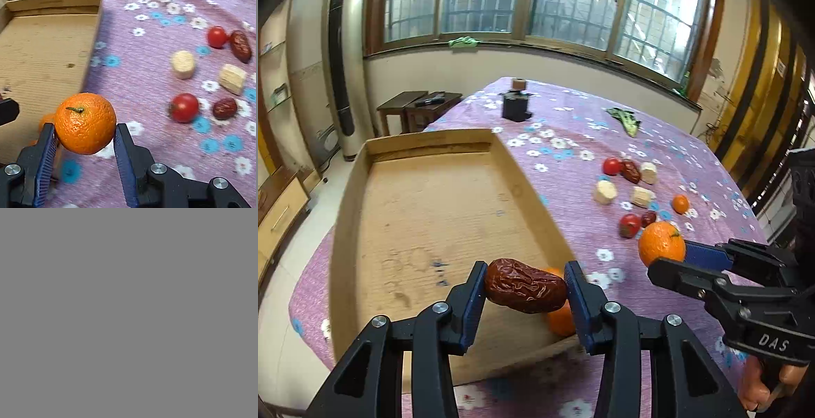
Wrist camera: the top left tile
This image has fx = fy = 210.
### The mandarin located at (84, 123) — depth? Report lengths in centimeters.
Looks like 10.8 cm.

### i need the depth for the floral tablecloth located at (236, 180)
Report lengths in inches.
Approximately 7.1 in.

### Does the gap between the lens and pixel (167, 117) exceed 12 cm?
yes

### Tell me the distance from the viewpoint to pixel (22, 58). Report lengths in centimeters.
Somewhere near 29.3 cm.

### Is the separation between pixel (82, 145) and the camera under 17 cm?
yes

